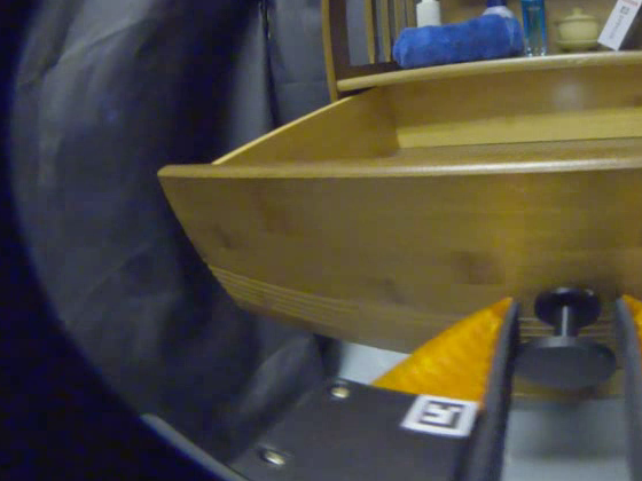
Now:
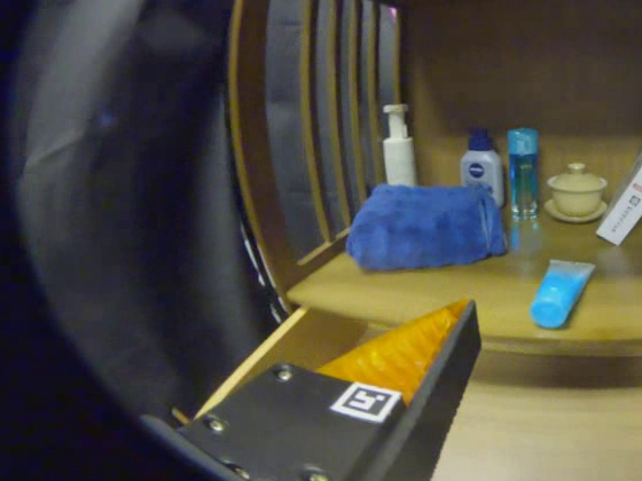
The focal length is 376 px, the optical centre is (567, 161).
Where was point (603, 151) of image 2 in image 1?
[596, 3]
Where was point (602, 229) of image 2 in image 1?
[601, 38]
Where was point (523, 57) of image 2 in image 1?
out of view
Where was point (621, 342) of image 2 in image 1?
[626, 59]
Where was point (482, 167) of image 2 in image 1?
[499, 20]
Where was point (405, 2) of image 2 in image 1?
out of view
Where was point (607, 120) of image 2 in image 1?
out of view
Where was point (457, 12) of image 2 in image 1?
out of view
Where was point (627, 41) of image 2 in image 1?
out of view
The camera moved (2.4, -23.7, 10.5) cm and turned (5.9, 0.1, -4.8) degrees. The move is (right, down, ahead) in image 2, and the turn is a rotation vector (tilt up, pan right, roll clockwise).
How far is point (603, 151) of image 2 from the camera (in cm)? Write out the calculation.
In image 1: (596, 3)
Lens distortion: too large to triangulate
Estimated depth ≈ 57.5 cm
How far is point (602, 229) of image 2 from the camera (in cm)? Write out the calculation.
In image 1: (601, 38)
Lens distortion: too large to triangulate
Estimated depth ≈ 43.6 cm
